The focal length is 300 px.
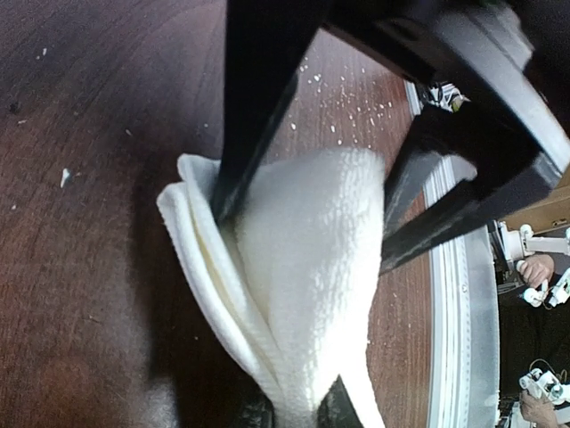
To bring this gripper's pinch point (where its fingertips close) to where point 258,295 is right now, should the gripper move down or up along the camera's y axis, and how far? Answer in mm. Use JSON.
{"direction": "up", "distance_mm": 33}

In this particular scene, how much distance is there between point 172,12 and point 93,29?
0.043 meters

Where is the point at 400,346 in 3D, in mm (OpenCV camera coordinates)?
(76, 87, 191)

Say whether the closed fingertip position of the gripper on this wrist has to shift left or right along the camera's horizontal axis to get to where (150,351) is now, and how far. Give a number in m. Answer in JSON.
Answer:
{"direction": "left", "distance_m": 0.043}

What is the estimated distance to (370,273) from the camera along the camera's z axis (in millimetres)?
80

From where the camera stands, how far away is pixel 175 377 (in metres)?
0.080

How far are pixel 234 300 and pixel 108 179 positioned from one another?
0.175 ft

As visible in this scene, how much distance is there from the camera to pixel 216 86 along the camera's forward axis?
12.1 centimetres

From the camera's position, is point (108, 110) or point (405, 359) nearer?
point (108, 110)

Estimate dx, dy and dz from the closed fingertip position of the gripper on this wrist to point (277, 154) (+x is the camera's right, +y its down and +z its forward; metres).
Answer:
(-0.008, -0.086, 0.049)

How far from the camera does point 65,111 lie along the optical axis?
71 millimetres

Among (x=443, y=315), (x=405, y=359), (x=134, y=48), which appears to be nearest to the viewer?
(x=134, y=48)

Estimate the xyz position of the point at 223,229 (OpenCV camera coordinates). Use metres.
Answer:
(-0.021, 0.002, 0.087)

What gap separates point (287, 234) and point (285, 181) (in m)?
0.016

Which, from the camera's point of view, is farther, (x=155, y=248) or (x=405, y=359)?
(x=405, y=359)

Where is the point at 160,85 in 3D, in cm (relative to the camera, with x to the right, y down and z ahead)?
(-5.1, -5.3, 10.0)

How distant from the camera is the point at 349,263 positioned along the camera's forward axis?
0.077m

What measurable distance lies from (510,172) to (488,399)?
24.76 inches

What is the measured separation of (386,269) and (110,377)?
100 millimetres

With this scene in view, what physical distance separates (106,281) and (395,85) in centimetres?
39.3

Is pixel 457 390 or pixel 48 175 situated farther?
pixel 457 390

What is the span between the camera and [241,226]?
0.294 feet

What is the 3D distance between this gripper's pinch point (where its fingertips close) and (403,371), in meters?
0.135

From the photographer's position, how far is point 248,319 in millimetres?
76

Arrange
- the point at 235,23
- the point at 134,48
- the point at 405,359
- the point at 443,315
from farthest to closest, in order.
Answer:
the point at 443,315
the point at 405,359
the point at 134,48
the point at 235,23

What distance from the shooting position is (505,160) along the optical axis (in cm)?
7.3

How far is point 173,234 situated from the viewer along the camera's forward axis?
0.083m
